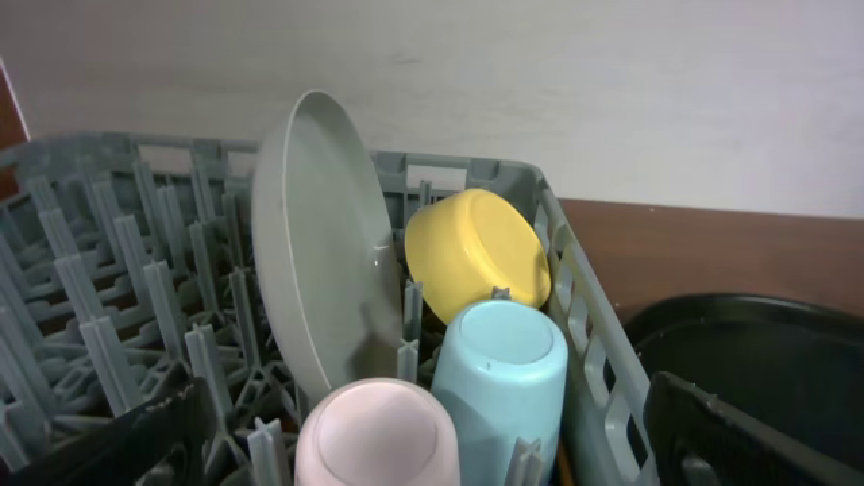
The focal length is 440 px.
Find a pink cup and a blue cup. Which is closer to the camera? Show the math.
Pink cup: at (378, 432), depth ≈ 15.9 cm
Blue cup: at (500, 371), depth ≈ 18.8 cm
Compare the depths: 15.9 < 18.8
Answer: pink cup
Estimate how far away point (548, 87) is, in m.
0.561
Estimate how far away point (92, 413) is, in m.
0.267
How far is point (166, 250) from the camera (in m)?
0.386
